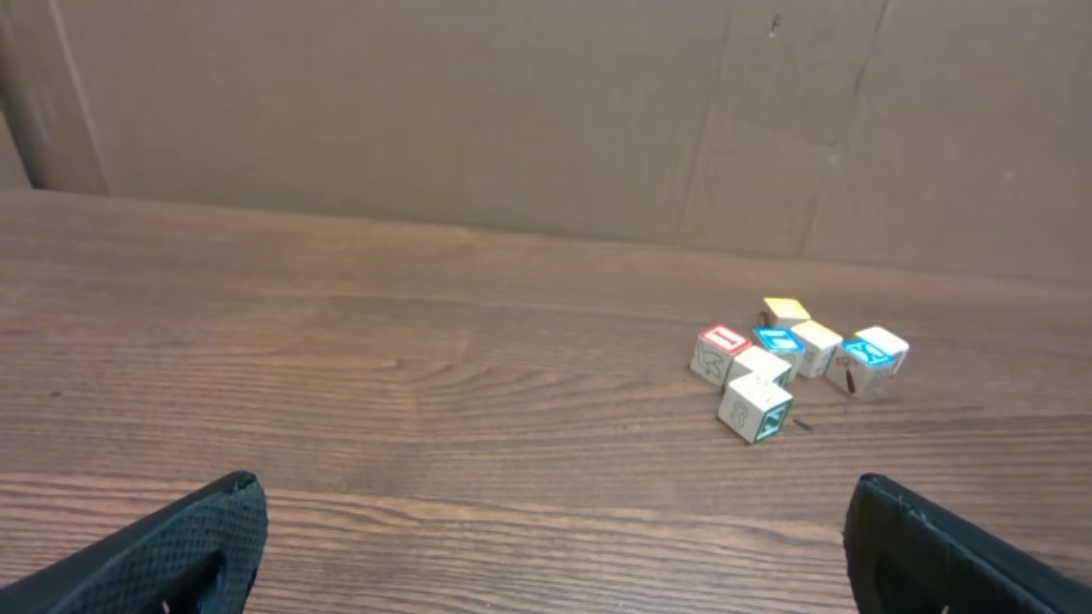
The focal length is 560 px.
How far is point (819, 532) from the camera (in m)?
0.302
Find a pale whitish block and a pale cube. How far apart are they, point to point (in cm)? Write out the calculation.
Pale whitish block: pixel (756, 403), depth ~ 34.9 cm
Pale cube: pixel (722, 341), depth ~ 40.6 cm
Difference across the image ~ 3.6 cm
Depth difference = 40.6 - 34.9 = 5.7 cm
Straight-line distance = sqrt(difference across the image**2 + depth difference**2) = sqrt(3.6**2 + 5.7**2) = 6.7 cm
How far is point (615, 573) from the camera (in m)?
0.269
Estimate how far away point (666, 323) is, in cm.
48.0
